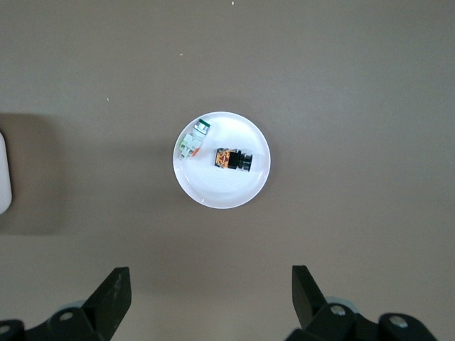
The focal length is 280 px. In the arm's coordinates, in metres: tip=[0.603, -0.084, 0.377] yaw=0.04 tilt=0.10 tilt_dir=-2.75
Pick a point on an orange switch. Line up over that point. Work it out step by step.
Orange switch: pixel (234, 160)
Going straight down, the gripper lands at: (239, 173)
Gap right in the image: about -0.006 m
Gap up in the image: about 0.029 m
Image right, in the arm's axes = (cos(yaw), sin(yaw)) = (cos(0.04), sin(0.04)) = (0.999, 0.040)
Image up, in the arm's axes = (-sin(yaw), cos(yaw)) = (-0.040, 0.999)
Move = gap right * image right + gap up * image up = -0.006 * (0.999, 0.040) + 0.029 * (-0.040, 0.999) = (-0.007, 0.029) m
Goal = tip + move = (0.603, -0.084) + (-0.007, 0.029) = (0.596, -0.055) m
Distance to move = sqrt((-0.007)^2 + 0.029^2) = 0.030 m
Lined up before the move (within 0.02 m)? 0.030 >= 0.02, so no
